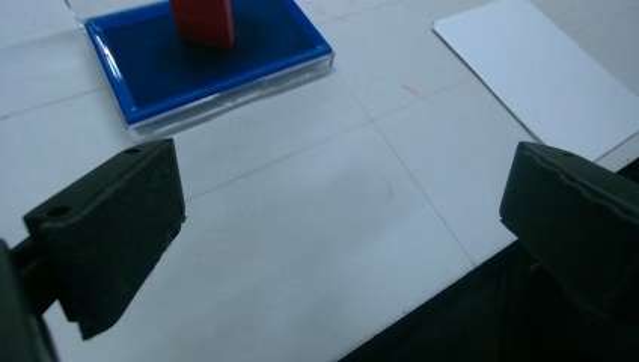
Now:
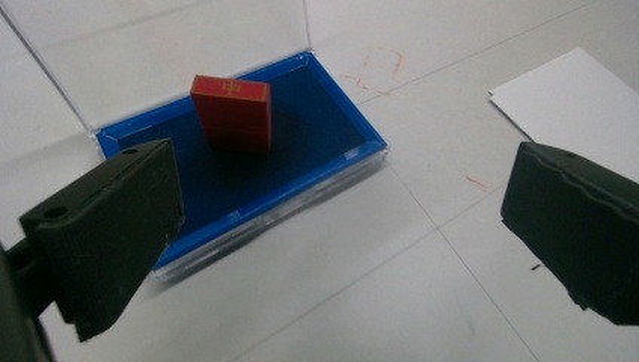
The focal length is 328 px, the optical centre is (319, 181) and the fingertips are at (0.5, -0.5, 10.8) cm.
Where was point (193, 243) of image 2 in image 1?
[161, 107]
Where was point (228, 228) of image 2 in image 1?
[192, 100]
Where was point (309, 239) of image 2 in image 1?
[262, 120]
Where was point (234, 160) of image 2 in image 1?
[201, 53]
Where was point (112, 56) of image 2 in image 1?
out of view
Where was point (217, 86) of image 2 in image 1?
out of view
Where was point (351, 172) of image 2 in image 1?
[302, 70]
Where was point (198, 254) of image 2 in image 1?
[165, 122]
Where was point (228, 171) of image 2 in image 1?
[195, 60]
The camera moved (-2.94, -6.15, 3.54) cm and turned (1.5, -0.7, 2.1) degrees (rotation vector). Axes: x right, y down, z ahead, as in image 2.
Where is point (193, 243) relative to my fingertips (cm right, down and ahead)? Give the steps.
In image 1: (161, 107)
Lens distortion: small
Corrected for the turn = (161, 107) rotated by (-1.5, 0.7, -2.1) degrees = (164, 122)
Parallax in y = 122 − 243 = -121 px
Pixels from centre = 122 − 181 = -59 px
Depth = (focal length × move down − pixels from centre × move ahead) ÷ parallax = (328 × (-6.15) − (-59) × 3.54) ÷ (-121) = (-2017.2 − (-208.86)) ÷ (-121) = -1808.34 ÷ (-121) = 14.9 cm
Right of the camera = (x − centre x) × depth ÷ focal length = (193 − 319) × 14.9 ÷ 328 = -5.7 cm
Down from the camera = (y − centre y) × depth ÷ focal length = (243 − 181) × 14.9 ÷ 328 = 2.8 cm
From the fingertips = (right, down, depth) − fingertips = (-5.7, 2.8, 14.9) − (0.5, -0.5, 10.8) = (-6.2, 3.3, 4.1) cm
Between the fingers? no
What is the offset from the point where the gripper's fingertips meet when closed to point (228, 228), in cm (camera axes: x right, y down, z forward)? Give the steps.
In image 1: (192, 100)
Lens distortion: small
Corrected for the turn = (192, 100) rotated by (-1.5, 0.7, -2.1) degrees = (195, 114)
Parallax in y = 114 − 228 = -114 px
Pixels from centre = 114 − 181 = -67 px
Depth = (focal length × move down − pixels from centre × move ahead) ÷ parallax = (328 × (-6.15) − (-67) × 3.54) ÷ (-114) = (-2017.2 − (-237.18)) ÷ (-114) = -1780.02 ÷ (-114) = 15.6 cm
Right of the camera = (x − centre x) × depth ÷ focal length = (228 − 319) × 15.6 ÷ 328 = -4.3 cm
Down from the camera = (y − centre y) × depth ÷ focal length = (228 − 181) × 15.6 ÷ 328 = 2.2 cm
From the fingertips = (right, down, depth) − fingertips = (-4.3, 2.2, 15.6) − (0.5, -0.5, 10.8) = (-4.8, 2.7, 4.8) cm
Between the fingers? no
